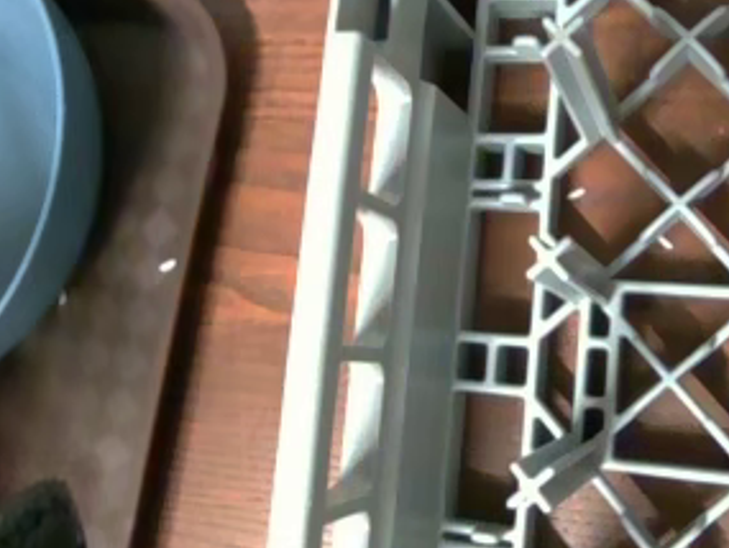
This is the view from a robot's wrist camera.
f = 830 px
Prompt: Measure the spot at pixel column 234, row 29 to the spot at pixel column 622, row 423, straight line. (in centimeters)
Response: I get 21.5 centimeters.

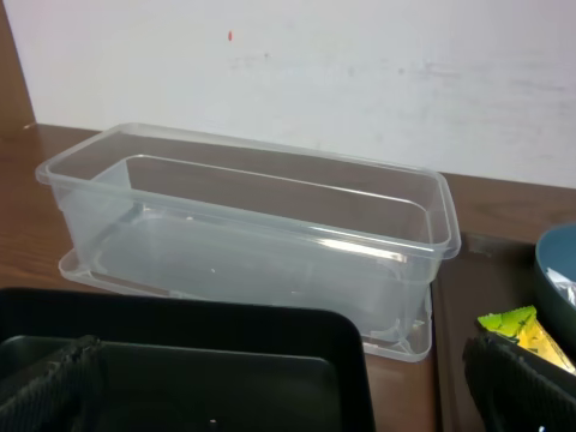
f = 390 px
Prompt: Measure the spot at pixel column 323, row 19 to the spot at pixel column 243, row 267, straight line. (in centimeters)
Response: I get 38.3 centimeters.

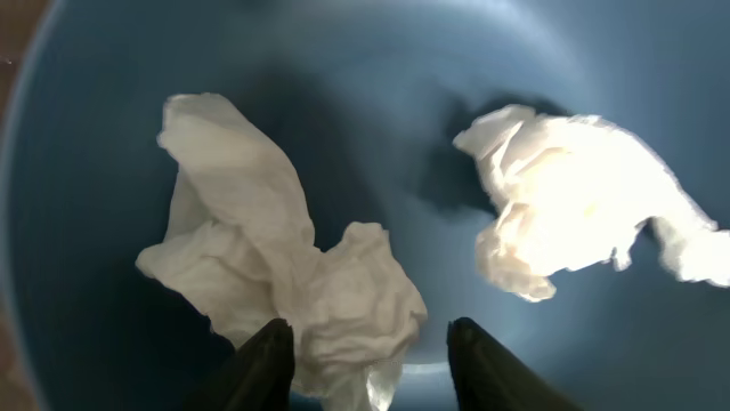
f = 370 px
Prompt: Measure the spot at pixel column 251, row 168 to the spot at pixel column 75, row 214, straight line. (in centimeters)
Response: I get 4.2 centimeters.

